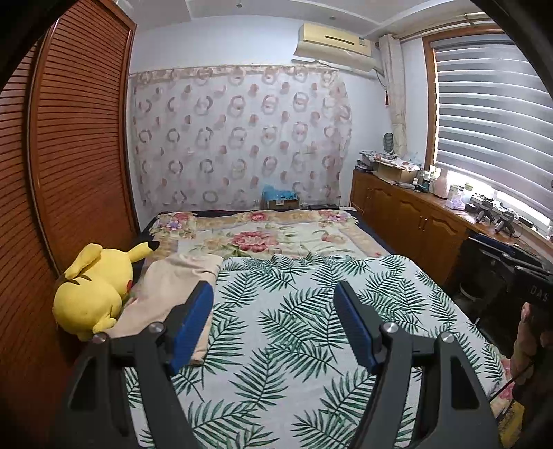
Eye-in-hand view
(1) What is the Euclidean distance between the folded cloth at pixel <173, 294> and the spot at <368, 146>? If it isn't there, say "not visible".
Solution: Straight line: 2.51 meters.
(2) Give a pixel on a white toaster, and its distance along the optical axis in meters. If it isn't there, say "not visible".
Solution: not visible
